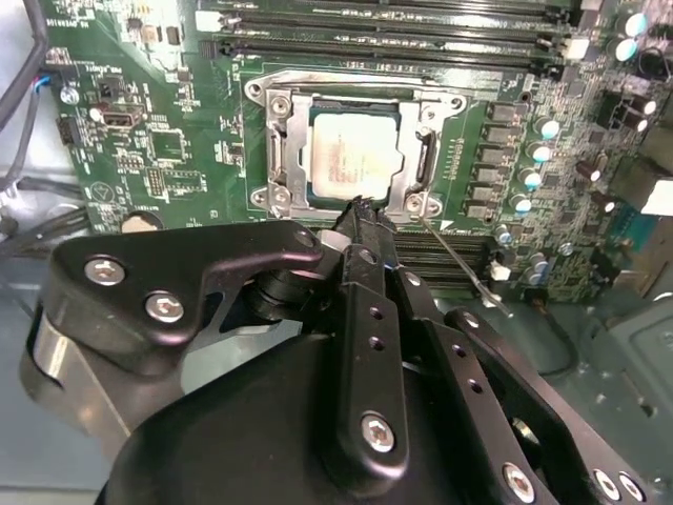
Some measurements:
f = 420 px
How far is pixel (305,224) from where the picture was taken? Tell me briefly.
23.0cm.

Is pixel (229,418) nearer the camera than pixel (544,413), or is it the reverse? Tell me briefly.
Pixel (229,418), I think.

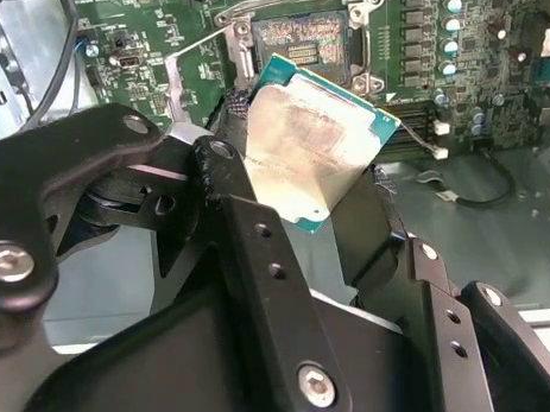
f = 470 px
How far is pixel (221,394) from where the picture was taken? Tell me briefly.
6.3cm.

Is pixel (51,166) nearer the camera than pixel (539,188), or is it the reverse? Tell me briefly.
Pixel (51,166), I think.

